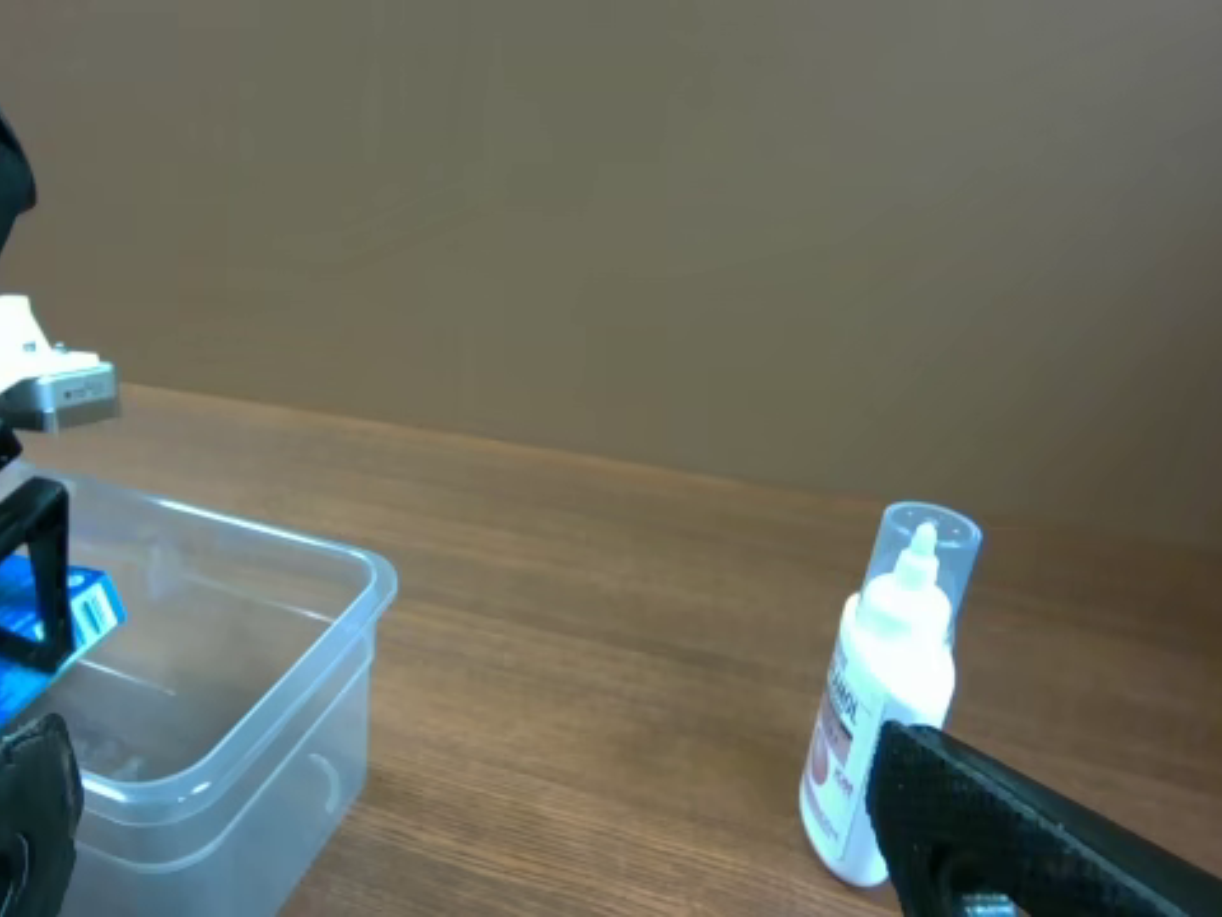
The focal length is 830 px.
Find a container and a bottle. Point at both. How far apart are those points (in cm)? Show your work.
Container: pixel (212, 701), depth ~ 37.4 cm
Bottle: pixel (892, 676), depth ~ 26.6 cm
Offset in the image plane ~ 26.0 cm
Depth offset = 37.4 - 26.6 = 10.8 cm
Straight-line distance = sqrt(offset in the image plane**2 + depth offset**2) = sqrt(26.0**2 + 10.8**2) = 28.2 cm
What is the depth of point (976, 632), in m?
0.452
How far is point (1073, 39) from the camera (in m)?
0.461
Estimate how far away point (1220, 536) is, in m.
0.542
